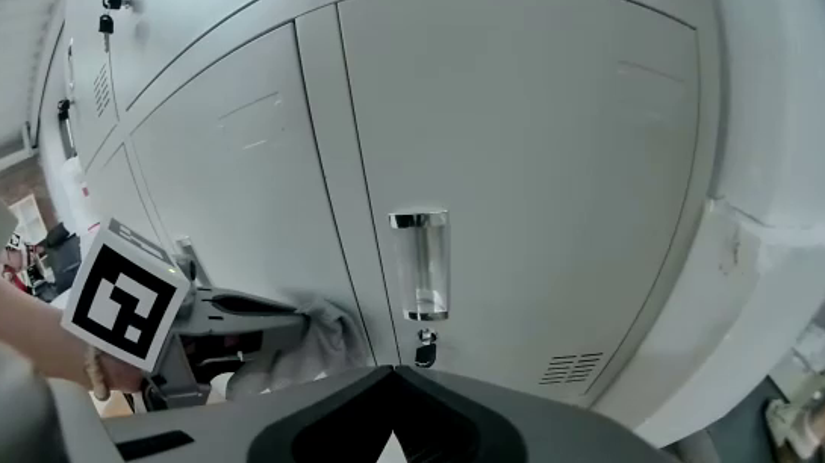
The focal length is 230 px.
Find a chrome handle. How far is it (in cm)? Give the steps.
Location: (420, 262)
Edges: (398, 267), (449, 265)
Span in pixels = √((449 − 398)² + (267 − 265)²) = 51 px
Physical span ≈ 4.2 cm
Distance from the camera = focal length × physical span / span in pixels = 230 × 4.2 / 51 = 18.9 cm
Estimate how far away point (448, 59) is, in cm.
11.1
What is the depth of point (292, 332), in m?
0.18
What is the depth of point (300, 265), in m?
0.21
